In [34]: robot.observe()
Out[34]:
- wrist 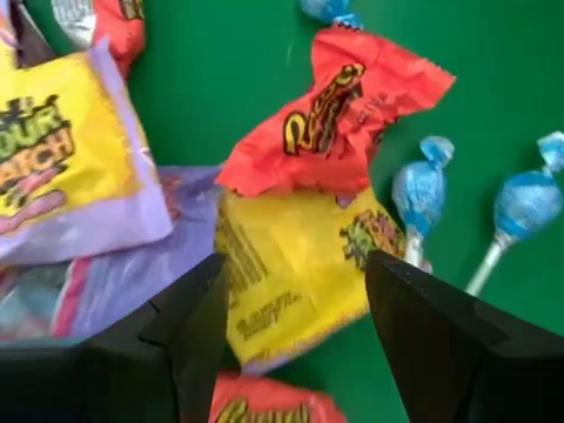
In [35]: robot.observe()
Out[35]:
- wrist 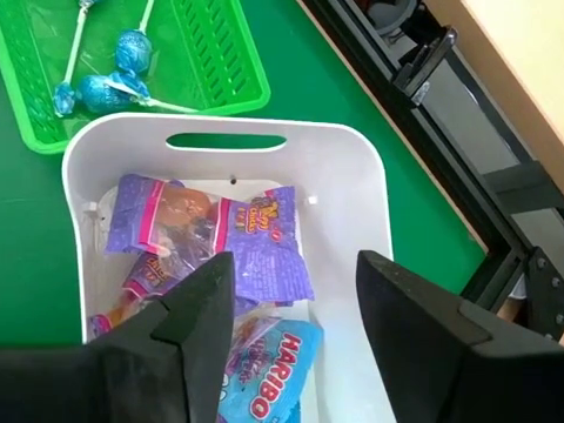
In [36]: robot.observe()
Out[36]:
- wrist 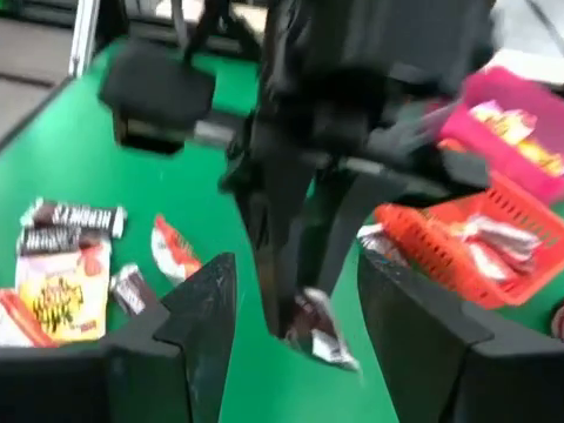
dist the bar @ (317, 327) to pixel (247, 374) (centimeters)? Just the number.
15.2

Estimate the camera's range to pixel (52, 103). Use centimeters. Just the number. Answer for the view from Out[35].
19.9

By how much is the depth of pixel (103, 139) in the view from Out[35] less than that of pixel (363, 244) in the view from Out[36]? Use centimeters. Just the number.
22.0

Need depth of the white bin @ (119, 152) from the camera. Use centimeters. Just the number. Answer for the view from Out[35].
16.5

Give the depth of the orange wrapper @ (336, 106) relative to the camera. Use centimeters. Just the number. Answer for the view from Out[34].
13.7

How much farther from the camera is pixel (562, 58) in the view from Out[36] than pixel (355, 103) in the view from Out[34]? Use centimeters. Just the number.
56.2

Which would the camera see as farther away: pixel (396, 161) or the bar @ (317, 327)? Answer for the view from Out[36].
pixel (396, 161)

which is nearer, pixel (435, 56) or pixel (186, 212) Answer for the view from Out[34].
pixel (186, 212)

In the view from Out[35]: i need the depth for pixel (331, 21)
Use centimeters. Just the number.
27.9

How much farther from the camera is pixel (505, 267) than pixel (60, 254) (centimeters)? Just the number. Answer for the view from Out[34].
3.6

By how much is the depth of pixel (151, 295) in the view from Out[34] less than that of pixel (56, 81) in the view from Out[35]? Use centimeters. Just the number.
8.8

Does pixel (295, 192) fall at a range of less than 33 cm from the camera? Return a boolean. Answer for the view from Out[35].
true

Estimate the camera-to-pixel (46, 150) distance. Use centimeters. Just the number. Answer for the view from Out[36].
40.9

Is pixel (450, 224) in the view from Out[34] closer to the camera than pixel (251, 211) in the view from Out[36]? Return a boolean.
true

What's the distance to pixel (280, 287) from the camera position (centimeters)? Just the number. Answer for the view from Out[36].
16.3

